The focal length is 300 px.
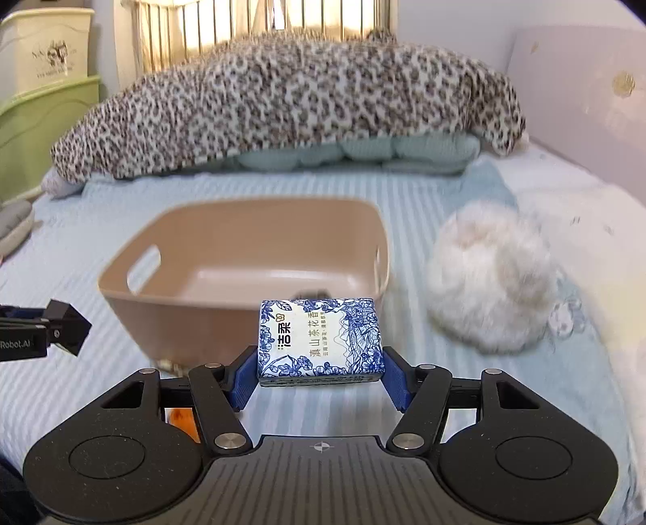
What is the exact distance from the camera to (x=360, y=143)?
730mm

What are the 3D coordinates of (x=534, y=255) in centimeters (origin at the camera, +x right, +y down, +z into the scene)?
(20.5, -2.7, 23.6)

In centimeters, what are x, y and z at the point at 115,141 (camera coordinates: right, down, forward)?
(-64.9, -44.9, 71.2)

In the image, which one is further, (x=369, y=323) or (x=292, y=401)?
(x=292, y=401)

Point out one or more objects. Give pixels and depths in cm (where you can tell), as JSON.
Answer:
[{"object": "green cabinet", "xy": [45, 129]}, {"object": "blue-and-white tissue pack", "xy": [321, 341], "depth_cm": 13.3}, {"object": "fluffy white plush", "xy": [493, 283], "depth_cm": 28.5}]

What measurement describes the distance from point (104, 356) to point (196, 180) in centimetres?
57.5

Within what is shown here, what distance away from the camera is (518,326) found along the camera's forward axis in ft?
0.90

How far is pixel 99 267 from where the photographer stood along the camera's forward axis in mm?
451

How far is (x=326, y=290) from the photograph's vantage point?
0.40 metres

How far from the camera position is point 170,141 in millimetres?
716

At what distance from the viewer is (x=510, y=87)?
0.55 m

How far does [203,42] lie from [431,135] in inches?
72.11

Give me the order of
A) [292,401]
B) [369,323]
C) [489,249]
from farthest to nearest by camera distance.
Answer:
1. [489,249]
2. [292,401]
3. [369,323]

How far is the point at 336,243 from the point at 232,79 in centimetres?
58.7

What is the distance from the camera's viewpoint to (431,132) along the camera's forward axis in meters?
0.64

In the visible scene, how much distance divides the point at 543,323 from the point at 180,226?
0.48 m

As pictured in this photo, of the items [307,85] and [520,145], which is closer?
[307,85]

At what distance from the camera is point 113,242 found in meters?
0.52
